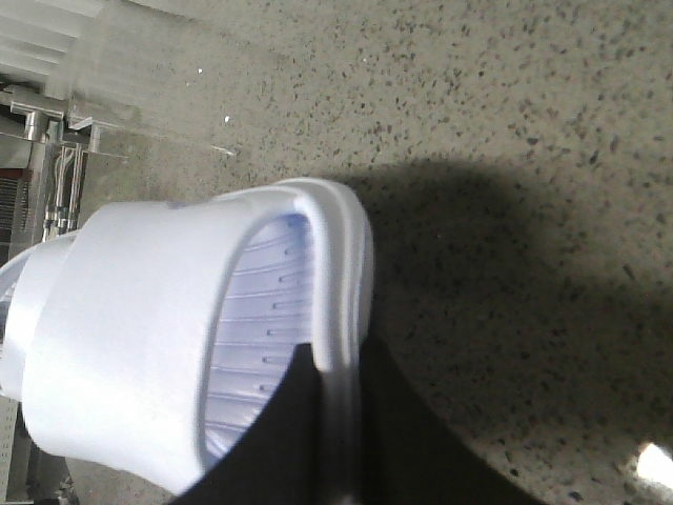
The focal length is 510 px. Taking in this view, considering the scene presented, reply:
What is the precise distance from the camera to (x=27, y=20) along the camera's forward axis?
966mm

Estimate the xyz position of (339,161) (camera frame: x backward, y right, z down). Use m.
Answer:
(-0.241, -0.001, -0.038)

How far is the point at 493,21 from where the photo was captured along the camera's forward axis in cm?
17.7

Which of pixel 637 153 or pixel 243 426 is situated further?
pixel 243 426

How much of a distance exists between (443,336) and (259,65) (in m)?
0.225

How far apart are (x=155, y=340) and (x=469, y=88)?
0.433ft

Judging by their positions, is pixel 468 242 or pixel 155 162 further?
pixel 155 162

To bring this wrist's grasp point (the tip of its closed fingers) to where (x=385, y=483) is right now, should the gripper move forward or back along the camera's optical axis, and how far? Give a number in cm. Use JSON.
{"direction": "back", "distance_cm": 5.0}

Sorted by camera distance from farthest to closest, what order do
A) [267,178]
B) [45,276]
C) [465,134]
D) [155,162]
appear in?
[155,162] → [267,178] → [45,276] → [465,134]

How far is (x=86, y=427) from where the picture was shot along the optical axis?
0.515 feet

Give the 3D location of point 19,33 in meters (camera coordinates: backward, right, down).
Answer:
(-1.055, -0.654, -0.424)

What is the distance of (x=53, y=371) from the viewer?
6.40 inches

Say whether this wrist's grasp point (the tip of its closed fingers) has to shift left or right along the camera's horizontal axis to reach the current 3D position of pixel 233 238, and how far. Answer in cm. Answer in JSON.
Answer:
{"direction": "left", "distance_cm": 3.0}

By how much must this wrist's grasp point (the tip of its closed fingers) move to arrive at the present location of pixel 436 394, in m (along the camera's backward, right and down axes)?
(-0.058, 0.032, 0.020)

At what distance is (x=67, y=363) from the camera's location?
16.1 cm

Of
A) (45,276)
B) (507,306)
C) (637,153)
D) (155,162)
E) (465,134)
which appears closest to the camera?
(637,153)

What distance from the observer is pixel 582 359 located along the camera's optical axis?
0.137 m

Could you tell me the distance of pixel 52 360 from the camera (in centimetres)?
16.3

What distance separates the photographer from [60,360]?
0.531 feet

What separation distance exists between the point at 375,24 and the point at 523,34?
0.083 meters

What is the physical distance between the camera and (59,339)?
164 mm

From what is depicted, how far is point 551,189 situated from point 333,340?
8.7cm

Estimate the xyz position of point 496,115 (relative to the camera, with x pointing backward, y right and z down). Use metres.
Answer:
(-0.170, 0.051, -0.042)

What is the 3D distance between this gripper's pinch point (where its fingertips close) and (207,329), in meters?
0.039

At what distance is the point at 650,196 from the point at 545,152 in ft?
0.110

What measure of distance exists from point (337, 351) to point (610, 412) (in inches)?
3.04

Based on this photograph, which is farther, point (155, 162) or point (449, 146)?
point (155, 162)
